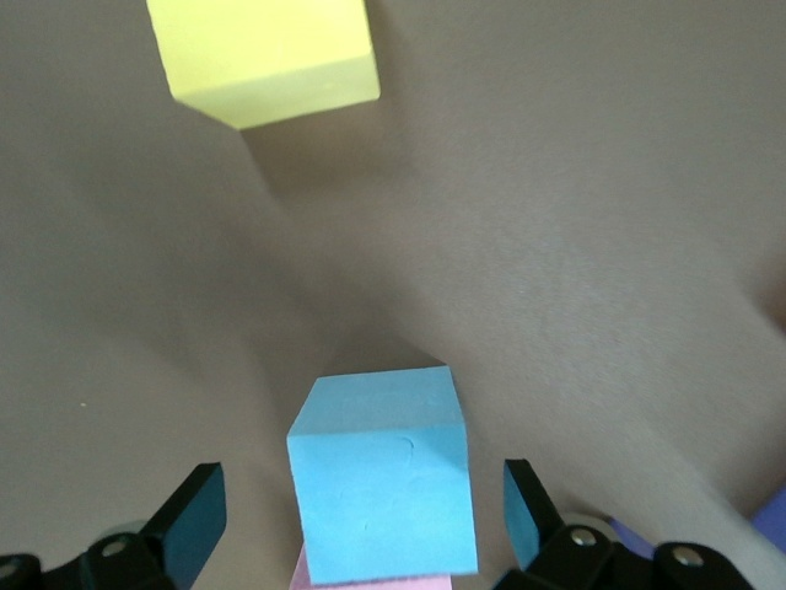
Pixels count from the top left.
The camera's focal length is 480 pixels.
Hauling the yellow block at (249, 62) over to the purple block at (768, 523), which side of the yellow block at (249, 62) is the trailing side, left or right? Left.
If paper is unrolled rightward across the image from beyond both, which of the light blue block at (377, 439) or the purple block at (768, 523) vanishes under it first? The light blue block.
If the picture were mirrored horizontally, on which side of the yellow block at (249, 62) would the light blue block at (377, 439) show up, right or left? Left.
